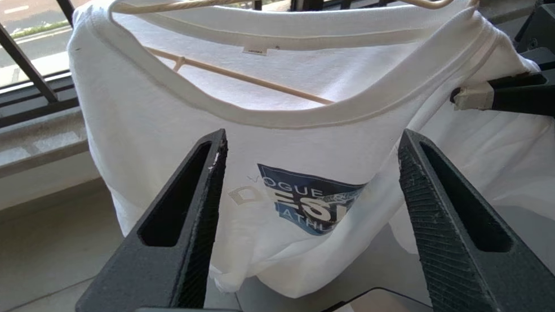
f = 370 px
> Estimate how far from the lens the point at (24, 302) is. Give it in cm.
102 cm
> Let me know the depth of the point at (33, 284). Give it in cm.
104 cm
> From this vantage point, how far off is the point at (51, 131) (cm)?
94 cm
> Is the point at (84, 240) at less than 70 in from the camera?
Yes
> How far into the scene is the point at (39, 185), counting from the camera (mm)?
1023 mm
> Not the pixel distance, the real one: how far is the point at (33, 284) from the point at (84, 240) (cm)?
17 cm
